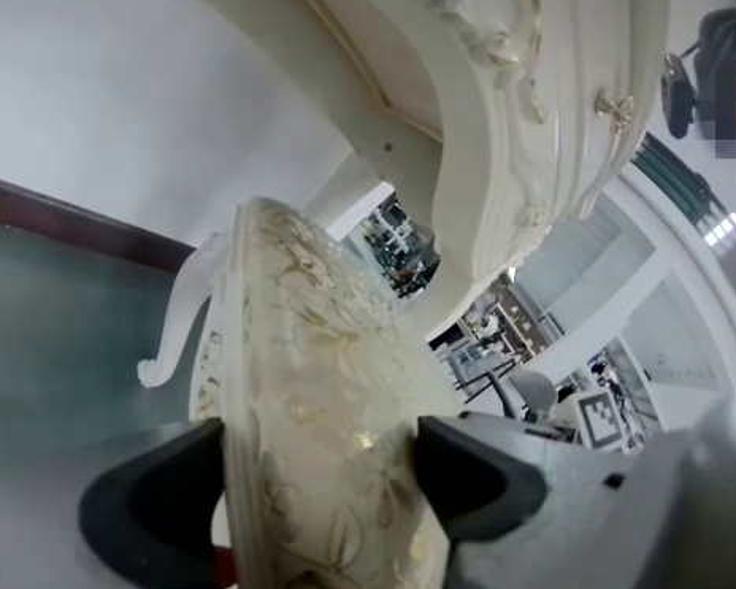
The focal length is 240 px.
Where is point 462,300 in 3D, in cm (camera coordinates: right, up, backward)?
(14.0, -0.9, -35.2)

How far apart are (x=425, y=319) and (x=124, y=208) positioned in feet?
2.096

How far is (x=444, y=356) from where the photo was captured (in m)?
2.660

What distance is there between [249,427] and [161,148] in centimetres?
52.7

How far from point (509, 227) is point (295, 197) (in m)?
0.522

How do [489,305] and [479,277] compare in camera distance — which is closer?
[479,277]

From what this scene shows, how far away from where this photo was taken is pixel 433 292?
367 millimetres

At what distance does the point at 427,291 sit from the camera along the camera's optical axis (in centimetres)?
37.8

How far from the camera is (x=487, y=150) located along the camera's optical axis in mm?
112

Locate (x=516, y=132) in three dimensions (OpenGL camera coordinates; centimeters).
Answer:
(7.6, 7.9, -10.0)

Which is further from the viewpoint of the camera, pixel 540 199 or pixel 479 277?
pixel 479 277

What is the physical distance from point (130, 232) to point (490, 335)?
5676mm

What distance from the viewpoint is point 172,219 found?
0.425 metres

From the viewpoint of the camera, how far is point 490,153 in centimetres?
11.2

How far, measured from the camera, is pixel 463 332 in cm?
256.9

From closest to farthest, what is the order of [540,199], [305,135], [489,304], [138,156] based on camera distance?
[540,199] < [138,156] < [305,135] < [489,304]

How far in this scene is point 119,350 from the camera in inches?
12.57

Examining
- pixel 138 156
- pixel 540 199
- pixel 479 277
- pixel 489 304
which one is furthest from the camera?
pixel 489 304

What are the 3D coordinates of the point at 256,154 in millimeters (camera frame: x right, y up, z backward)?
(-227, 301, -432)

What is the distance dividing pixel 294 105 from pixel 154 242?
17.60 inches

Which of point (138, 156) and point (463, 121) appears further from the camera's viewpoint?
point (138, 156)

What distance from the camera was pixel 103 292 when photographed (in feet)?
1.094

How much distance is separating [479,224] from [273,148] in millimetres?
474
